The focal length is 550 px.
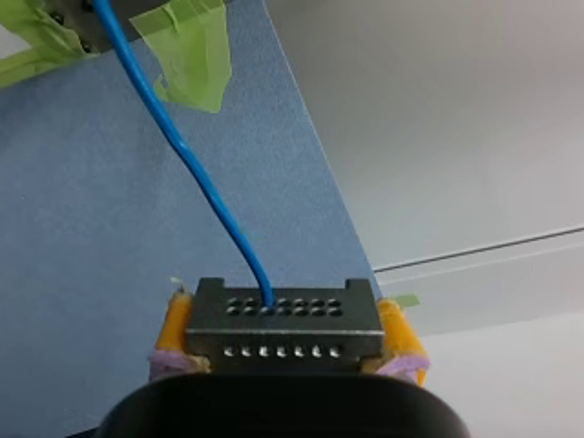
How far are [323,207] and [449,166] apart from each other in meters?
0.205

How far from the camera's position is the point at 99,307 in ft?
2.361

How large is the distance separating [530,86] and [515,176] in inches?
4.69

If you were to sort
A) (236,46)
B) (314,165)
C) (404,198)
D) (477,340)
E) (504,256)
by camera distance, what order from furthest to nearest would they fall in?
1. (477,340)
2. (404,198)
3. (504,256)
4. (314,165)
5. (236,46)

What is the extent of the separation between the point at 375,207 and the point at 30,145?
1.476 ft

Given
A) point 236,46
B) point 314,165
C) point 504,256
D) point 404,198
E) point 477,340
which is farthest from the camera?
point 477,340

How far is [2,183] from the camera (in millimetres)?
619

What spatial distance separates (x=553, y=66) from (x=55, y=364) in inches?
30.94

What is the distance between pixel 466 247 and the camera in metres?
0.740

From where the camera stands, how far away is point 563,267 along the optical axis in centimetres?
75.7

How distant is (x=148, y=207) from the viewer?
2.137 ft

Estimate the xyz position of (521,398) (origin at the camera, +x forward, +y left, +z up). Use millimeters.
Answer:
(937, -388, -305)

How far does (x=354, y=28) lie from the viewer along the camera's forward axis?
0.698 metres

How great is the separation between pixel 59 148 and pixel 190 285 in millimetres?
234

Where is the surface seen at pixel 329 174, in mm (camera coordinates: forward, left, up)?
(661, -45, 54)

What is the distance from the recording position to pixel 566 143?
0.726m

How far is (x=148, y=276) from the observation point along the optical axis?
0.702m

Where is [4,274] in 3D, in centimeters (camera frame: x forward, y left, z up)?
(68.2, 36.1, -7.0)

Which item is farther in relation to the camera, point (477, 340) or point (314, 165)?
point (477, 340)

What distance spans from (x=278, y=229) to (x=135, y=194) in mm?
177

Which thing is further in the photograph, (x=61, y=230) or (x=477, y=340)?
(x=477, y=340)

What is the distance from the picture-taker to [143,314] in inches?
28.83

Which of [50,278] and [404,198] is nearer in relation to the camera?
[50,278]
